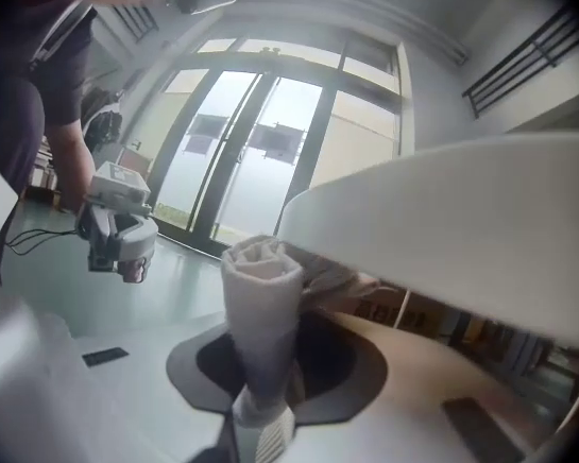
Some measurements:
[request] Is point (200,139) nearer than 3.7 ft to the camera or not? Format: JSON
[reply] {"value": false}
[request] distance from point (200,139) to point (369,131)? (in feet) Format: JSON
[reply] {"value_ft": 6.6}
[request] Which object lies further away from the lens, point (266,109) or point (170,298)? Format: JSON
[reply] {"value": "point (266,109)"}
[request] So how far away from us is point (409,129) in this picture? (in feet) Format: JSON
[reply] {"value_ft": 4.7}
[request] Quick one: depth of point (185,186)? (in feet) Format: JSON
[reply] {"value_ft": 4.9}
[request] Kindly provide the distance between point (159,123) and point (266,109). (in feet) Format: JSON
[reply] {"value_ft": 4.8}
